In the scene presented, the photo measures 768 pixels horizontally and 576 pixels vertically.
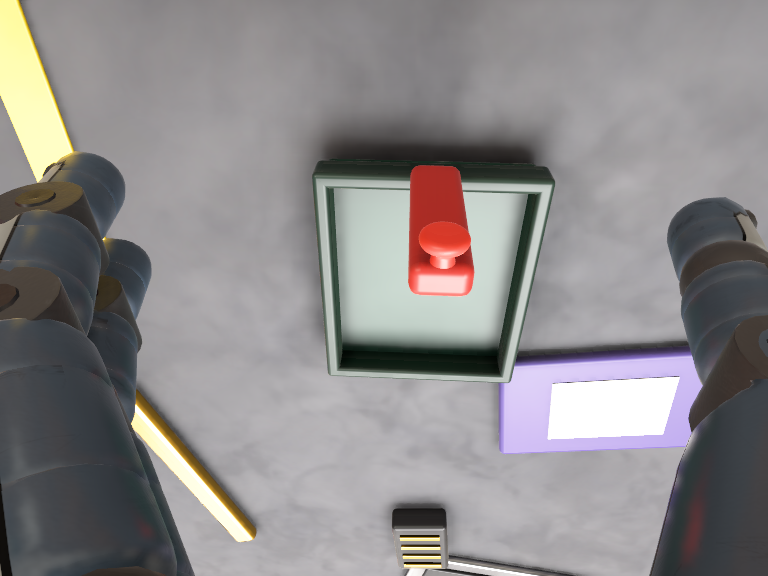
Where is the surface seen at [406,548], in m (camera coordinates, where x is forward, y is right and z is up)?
(0.335, 0.015, -0.174)

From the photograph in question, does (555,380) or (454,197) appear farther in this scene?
(555,380)

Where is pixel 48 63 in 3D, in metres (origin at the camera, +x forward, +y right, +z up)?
(0.180, -0.120, 0.080)

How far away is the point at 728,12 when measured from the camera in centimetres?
16.0

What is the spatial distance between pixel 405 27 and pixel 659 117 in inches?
3.77

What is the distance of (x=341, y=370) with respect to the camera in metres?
0.234

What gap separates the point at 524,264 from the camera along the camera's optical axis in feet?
0.641

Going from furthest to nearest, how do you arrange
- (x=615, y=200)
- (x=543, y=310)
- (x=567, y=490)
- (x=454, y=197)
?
(x=567, y=490) → (x=543, y=310) → (x=615, y=200) → (x=454, y=197)

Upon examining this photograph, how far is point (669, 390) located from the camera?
0.249 meters

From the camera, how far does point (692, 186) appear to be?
19.5 centimetres

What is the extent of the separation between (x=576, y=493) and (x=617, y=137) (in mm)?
231

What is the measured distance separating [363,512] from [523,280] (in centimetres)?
22.3

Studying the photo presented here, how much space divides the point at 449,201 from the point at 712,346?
0.076 metres

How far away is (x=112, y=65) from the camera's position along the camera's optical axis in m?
0.179

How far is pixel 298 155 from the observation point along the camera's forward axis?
0.195 meters

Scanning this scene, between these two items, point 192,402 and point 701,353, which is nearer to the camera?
point 701,353

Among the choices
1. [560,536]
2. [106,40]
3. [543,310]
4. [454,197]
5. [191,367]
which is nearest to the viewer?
[454,197]

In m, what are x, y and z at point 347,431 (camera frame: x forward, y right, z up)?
(0.293, -0.021, -0.083)

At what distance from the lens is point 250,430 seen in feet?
0.974

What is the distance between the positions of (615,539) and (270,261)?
30.6 centimetres

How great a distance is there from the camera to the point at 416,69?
0.573 ft

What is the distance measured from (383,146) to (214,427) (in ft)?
0.653

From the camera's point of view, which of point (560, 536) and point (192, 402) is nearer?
point (192, 402)
